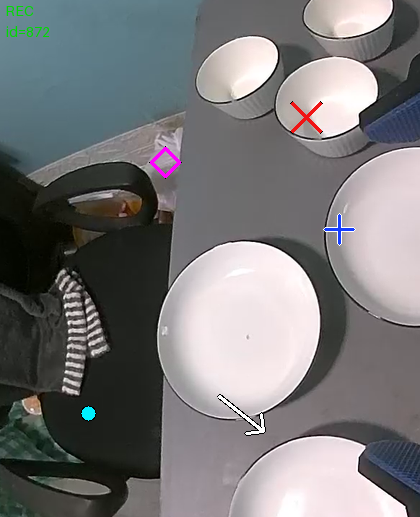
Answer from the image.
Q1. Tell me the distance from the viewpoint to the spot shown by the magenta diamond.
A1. I'd estimate 1.025 m.

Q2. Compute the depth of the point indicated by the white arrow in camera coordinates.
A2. Roughly 0.402 m.

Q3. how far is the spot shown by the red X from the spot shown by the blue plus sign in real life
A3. Best guess: 0.151 m.

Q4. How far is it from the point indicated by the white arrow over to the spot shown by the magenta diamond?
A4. Around 0.754 m.

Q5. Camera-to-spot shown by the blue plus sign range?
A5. 0.408 m, roughly.

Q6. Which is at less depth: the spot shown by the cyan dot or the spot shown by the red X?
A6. The spot shown by the red X, I think.

